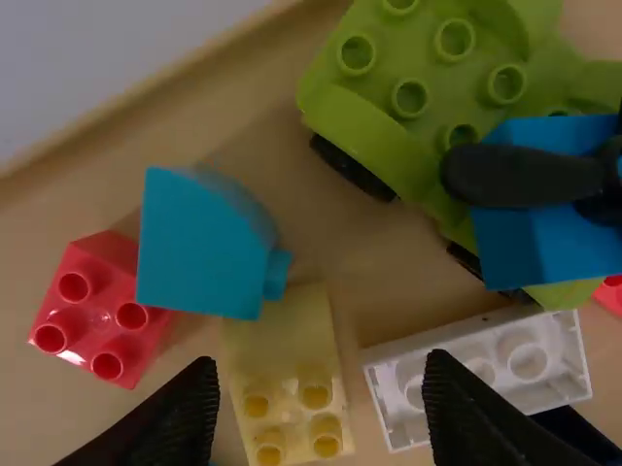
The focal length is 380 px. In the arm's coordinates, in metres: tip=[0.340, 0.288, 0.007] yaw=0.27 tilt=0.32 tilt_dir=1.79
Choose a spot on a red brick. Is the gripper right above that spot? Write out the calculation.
Red brick: pixel (97, 311)
Where the gripper would land: (320, 351)
Error right in the image ≈ -0.062 m
Error up in the image ≈ 0.013 m
Image right, in the arm's axes = (cos(yaw), sin(yaw)) = (cos(0.27), sin(0.27)) = (0.964, 0.267)
Image up, in the arm's axes = (-sin(yaw), cos(yaw)) = (-0.267, 0.964)
Move = error right * image right + error up * image up = -0.062 * (0.964, 0.267) + 0.013 * (-0.267, 0.964) = (-0.063, -0.004) m
New position = tip + move = (0.340, 0.288) + (-0.063, -0.004) = (0.277, 0.284) m
Length of the move = sqrt((-0.063)^2 + (-0.004)^2) = 0.063 m
Lined up (within 0.02 m)? 0.063 >= 0.02, so no
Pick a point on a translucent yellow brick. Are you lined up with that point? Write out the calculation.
Translucent yellow brick: pixel (286, 379)
Where the gripper would land: (320, 351)
Error right in the image ≈ -0.010 m
Error up in the image ≈ -0.008 m
Image right, in the arm's axes = (cos(yaw), sin(yaw)) = (cos(0.27), sin(0.27)) = (0.964, 0.267)
Image up, in the arm's axes = (-sin(yaw), cos(yaw)) = (-0.267, 0.964)
Move = error right * image right + error up * image up = -0.010 * (0.964, 0.267) + (-0.008) * (-0.267, 0.964) = (-0.008, -0.010) m
New position = tip + move = (0.340, 0.288) + (-0.008, -0.010) = (0.332, 0.278) m
Length of the move = sqrt((-0.008)^2 + (-0.010)^2) = 0.013 m
Lined up (within 0.02 m)? 0.013 < 0.02, so yes
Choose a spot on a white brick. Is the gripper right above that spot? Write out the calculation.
White brick: pixel (486, 364)
Where the gripper would land: (320, 351)
Error right in the image ≈ 0.051 m
Error up in the image ≈ -0.009 m
Image right, in the arm's axes = (cos(yaw), sin(yaw)) = (cos(0.27), sin(0.27)) = (0.964, 0.267)
Image up, in the arm's axes = (-sin(yaw), cos(yaw)) = (-0.267, 0.964)
Move = error right * image right + error up * image up = 0.051 * (0.964, 0.267) + (-0.009) * (-0.267, 0.964) = (0.052, 0.005) m
New position = tip + move = (0.340, 0.288) + (0.052, 0.005) = (0.392, 0.293) m
Length of the move = sqrt(0.052^2 + 0.005^2) = 0.052 m
Lined up (within 0.02 m)? 0.052 >= 0.02, so no
